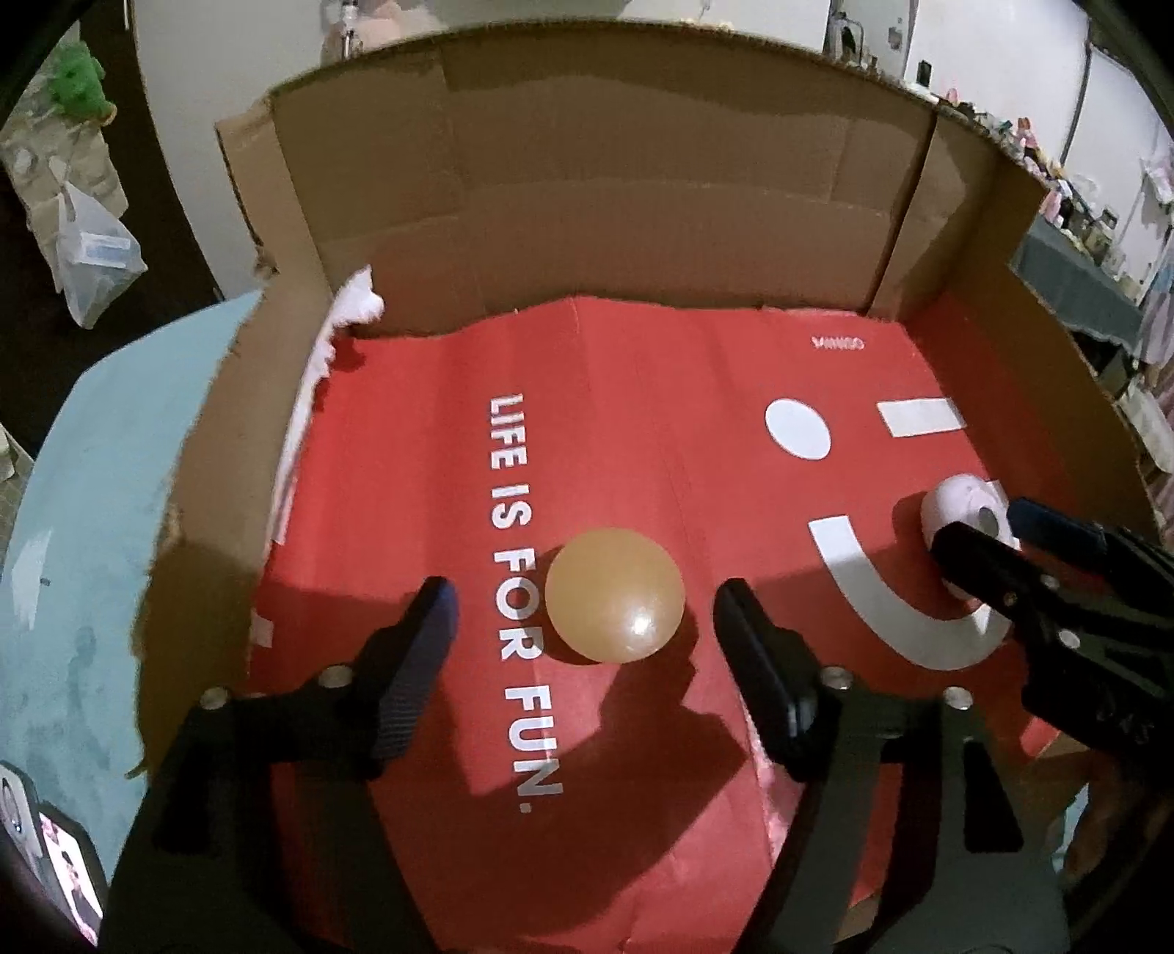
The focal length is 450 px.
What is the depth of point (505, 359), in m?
0.183
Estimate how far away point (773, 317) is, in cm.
21.1
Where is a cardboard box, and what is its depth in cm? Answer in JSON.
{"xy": [588, 184], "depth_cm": 15.3}
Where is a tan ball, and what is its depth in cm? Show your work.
Pixel: (615, 595)
Edge pixels: (544, 596), (685, 596)
Size in the image = 685 - 544 = 141 px
Physical size: about 3.8 cm
Depth = focal length * physical size / size in the image = 450 * 3.8 / 141 = 12.1 cm
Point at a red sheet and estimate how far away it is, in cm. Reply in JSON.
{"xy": [661, 368], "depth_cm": 18.3}
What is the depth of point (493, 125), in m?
0.127
